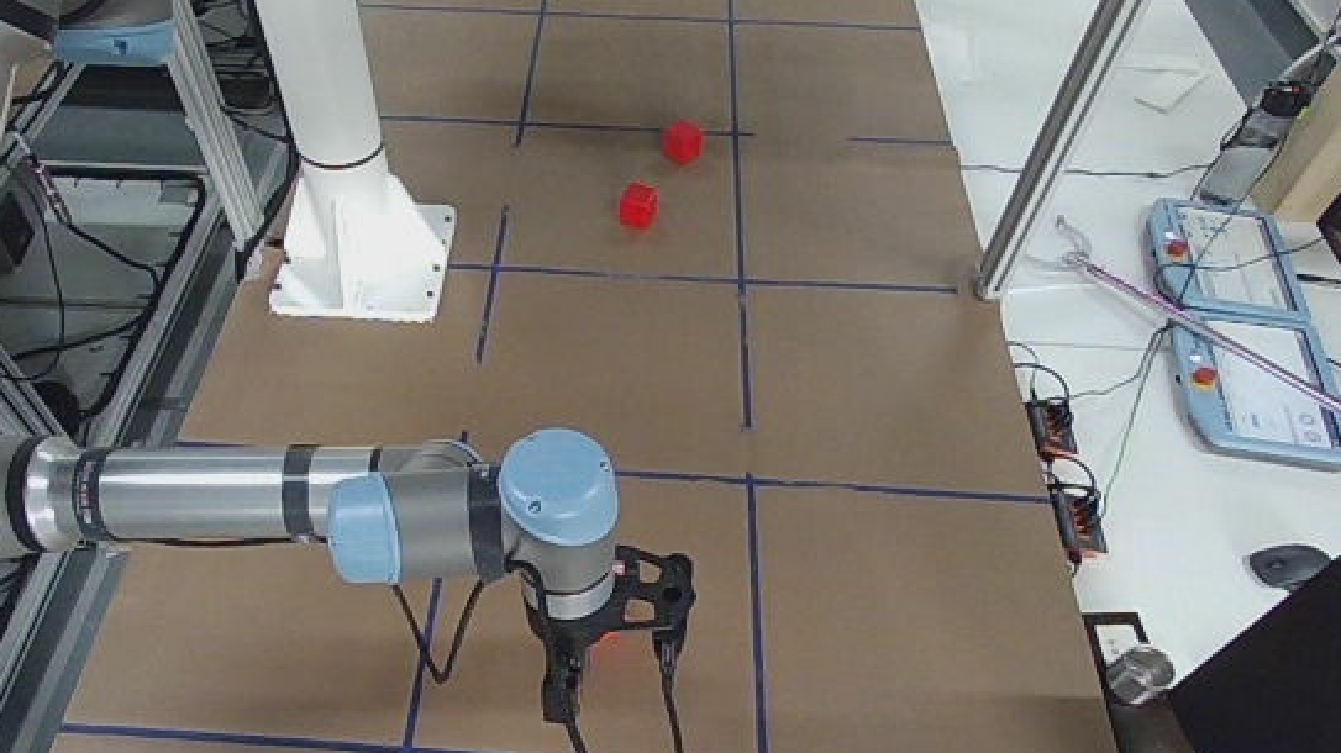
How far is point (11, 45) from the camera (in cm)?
55.4
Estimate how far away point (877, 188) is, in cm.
161.1
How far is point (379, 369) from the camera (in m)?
1.355
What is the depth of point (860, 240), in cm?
153.0
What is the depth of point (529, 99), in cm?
176.7
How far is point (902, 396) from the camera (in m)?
1.329
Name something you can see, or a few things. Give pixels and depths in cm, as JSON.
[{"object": "red block", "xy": [638, 203], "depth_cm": 151.8}, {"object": "black computer mouse", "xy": [1285, 566], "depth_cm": 125.7}, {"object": "metal cup", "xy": [1137, 675], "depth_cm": 108.6}, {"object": "black monitor", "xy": [1280, 722], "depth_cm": 85.8}, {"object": "red block far left side", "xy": [682, 139], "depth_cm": 162.0}, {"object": "reacher grabber stick", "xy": [1080, 257], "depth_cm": 164.5}]
